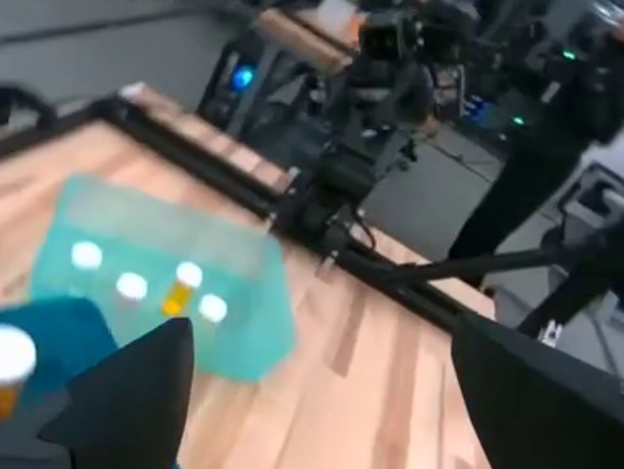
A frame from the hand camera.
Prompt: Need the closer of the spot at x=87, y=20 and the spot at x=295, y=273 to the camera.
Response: the spot at x=295, y=273

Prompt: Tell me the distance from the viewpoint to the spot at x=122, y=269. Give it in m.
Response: 0.580 m

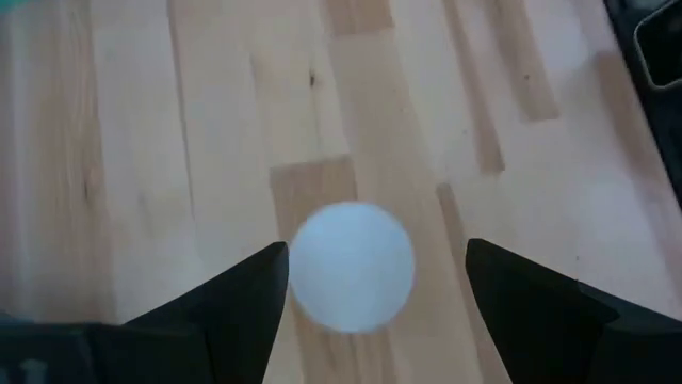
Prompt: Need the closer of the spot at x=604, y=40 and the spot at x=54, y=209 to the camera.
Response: the spot at x=54, y=209

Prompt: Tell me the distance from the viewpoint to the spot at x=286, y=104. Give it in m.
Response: 0.200 m

